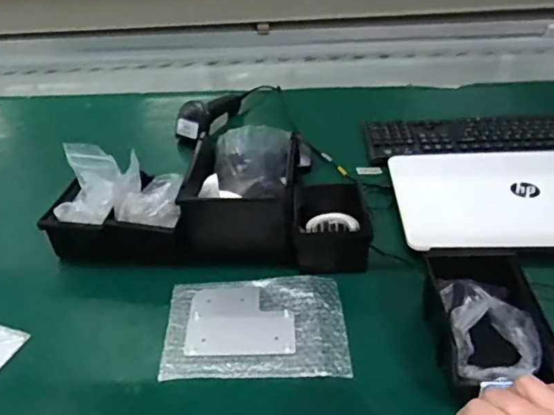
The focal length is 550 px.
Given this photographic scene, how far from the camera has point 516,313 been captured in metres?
0.621

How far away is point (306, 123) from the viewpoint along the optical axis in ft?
3.479

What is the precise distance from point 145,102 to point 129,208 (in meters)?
0.539

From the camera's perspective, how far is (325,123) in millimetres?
1027

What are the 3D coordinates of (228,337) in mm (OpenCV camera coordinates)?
(-60, 160, 672)

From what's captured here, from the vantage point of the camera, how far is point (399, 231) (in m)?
0.799

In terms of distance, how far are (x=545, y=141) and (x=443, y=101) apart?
45.3cm

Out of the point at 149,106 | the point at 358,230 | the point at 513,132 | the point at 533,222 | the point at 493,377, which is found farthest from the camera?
the point at 149,106

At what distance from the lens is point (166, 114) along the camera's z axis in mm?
1246

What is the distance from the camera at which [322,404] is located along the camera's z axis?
583 mm

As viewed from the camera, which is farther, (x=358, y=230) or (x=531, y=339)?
(x=358, y=230)

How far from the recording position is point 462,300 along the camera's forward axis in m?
0.657

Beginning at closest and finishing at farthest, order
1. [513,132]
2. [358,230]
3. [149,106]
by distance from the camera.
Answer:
[358,230], [513,132], [149,106]

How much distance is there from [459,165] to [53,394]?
678 mm

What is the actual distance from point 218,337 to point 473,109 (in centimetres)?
96.7

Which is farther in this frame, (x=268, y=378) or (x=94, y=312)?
(x=94, y=312)

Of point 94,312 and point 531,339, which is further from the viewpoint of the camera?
point 94,312

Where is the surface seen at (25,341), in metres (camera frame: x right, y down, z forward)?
(-0.321, 0.170, 0.677)

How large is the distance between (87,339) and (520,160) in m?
0.703

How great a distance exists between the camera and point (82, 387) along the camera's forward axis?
0.617 m

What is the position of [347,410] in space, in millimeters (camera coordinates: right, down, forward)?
(71, 210, 574)

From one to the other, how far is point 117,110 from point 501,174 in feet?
2.713

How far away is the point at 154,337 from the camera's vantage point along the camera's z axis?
2.215ft
